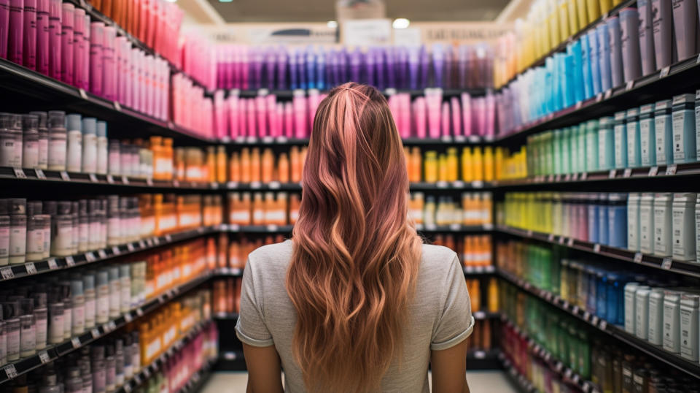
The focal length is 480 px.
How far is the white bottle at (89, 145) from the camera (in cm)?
249.4
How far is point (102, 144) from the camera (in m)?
2.63
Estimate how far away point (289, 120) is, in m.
4.71
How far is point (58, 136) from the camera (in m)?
2.22
